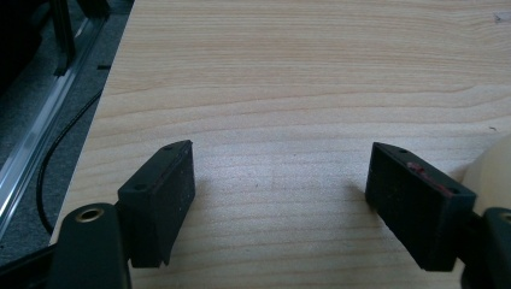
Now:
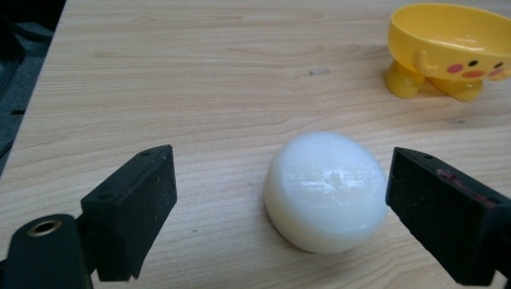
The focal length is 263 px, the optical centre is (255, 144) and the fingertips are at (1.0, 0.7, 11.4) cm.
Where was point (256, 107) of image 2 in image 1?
[417, 65]
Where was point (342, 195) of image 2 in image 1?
out of view
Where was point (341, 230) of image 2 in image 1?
out of view
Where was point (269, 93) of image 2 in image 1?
[435, 45]
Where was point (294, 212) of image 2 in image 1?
out of view
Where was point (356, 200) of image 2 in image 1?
out of view
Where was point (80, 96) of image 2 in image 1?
[179, 34]
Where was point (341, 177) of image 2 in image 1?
out of view
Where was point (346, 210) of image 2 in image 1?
out of view
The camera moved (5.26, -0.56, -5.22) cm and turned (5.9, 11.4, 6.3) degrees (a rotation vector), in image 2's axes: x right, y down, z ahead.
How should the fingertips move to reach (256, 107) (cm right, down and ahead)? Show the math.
In image 1: (417, 65)
Lens distortion: small
Without the rotation = (417, 65) rotated by (-5.9, -11.4, -6.3) degrees = (342, 87)
Parallax in x = 342 − 256 = 86 px
Pixels from centre = 342 − 255 = 87 px
Depth = (focal length × move right − pixels from centre × move ahead) / parallax = (263 × 5.26 − 87 × (-5.22)) / 86 = (1383.38 − (-454.14)) / 86 = 1837.52 / 86 = 21.4 cm
Right of the camera = (x − centre x) × depth / focal length = (256 − 255) × 21.4 / 263 = 0.1 cm
Down from the camera = (y − centre y) × depth / focal length = (107 − 144) × 21.4 / 263 = -3.0 cm
From the fingertips = (right, down, depth) − fingertips = (0.1, -3.0, 21.4) − (1.0, 0.7, 11.4) = (-0.9, -3.7, 10.0) cm
If I closed now, would that point be between the fingertips? no
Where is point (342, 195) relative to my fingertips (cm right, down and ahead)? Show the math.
In image 1: out of view, so can't triangulate
Depth ≈ 13.1 cm
Right of the camera = (x − centre x) × depth / focal length = (342 − 255) × 13.1 / 263 = 4.3 cm
Down from the camera = (y − centre y) × depth / focal length = (195 − 144) × 13.1 / 263 = 2.5 cm
From the fingertips = (right, down, depth) − fingertips = (4.3, 2.5, 13.1) − (1.0, 0.7, 11.4) = (3.3, 1.8, 1.7) cm
If I closed now, would that point be between the fingertips? no
